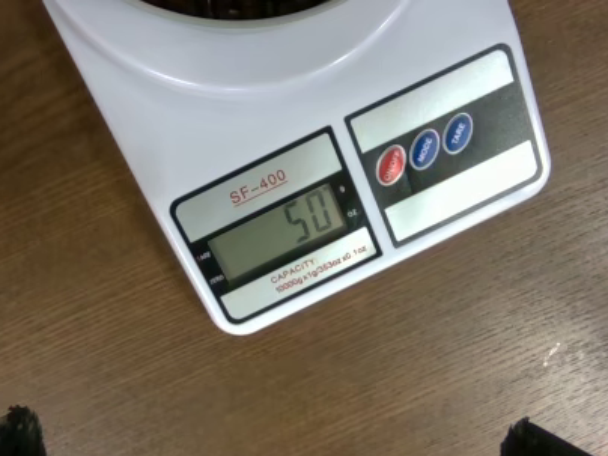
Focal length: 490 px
Before I do anything, I need to know how wide the grey display located at (301, 223) is. Give it in m. Leave out the unit.
0.017
How long would the grey display located at (301, 223) be if I held it up to a ruler? Give it in m. Leave out the unit.
0.051
